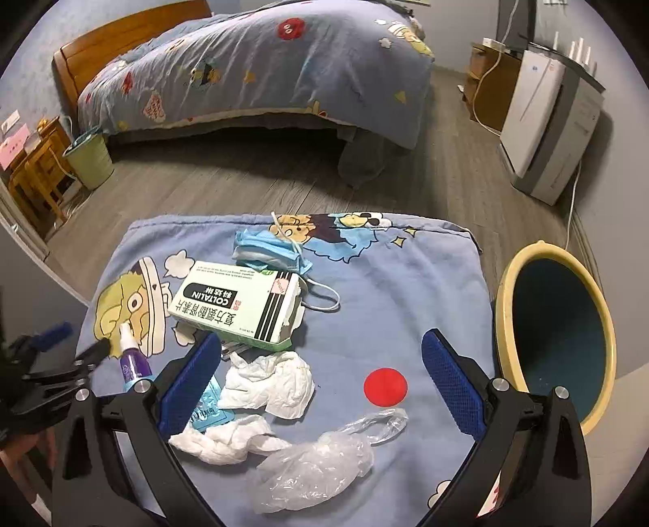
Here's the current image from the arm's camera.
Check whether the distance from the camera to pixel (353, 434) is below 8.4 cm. no
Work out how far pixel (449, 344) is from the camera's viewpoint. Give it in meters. 0.091
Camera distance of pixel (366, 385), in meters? 0.200
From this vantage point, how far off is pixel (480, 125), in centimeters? 104.2
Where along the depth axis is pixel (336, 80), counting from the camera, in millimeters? 461
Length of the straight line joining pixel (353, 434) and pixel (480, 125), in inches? 61.1
